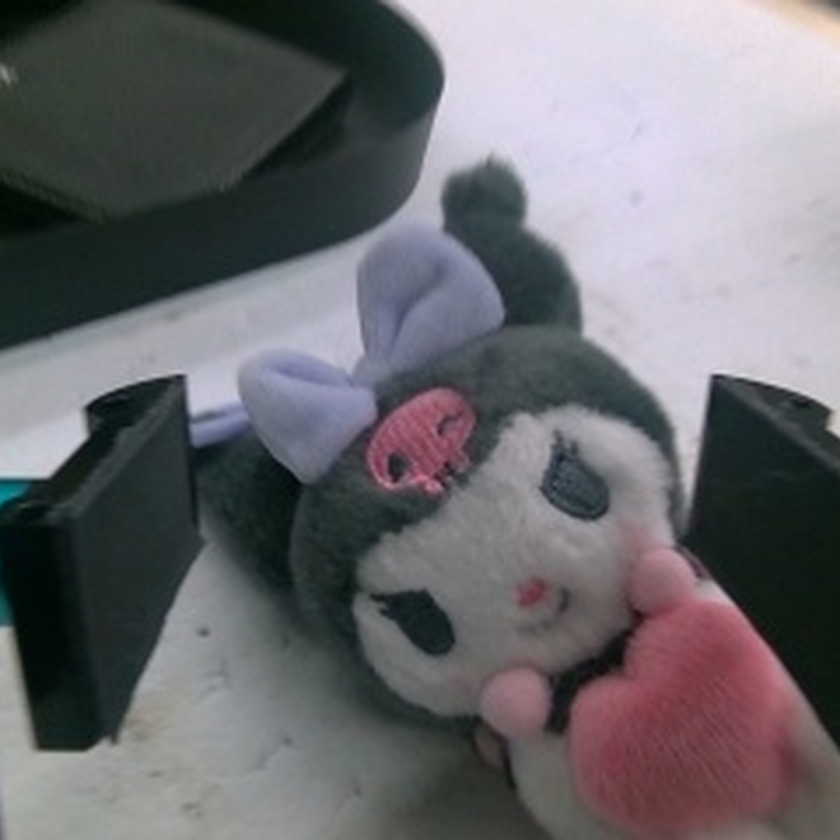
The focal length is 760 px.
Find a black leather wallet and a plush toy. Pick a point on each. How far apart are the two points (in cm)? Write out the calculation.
Black leather wallet: at (127, 110), depth ≈ 22.3 cm
Plush toy: at (442, 488), depth ≈ 11.3 cm
Gap across the image ≈ 13.1 cm
Depth gap = 22.3 − 11.3 = 11.0 cm
Distance = √(gap across the image² + depth gap²) = √(13.1² + 11.0²) = 17.1 cm
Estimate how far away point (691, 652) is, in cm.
9.9
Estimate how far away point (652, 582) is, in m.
0.109
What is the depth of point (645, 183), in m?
0.280
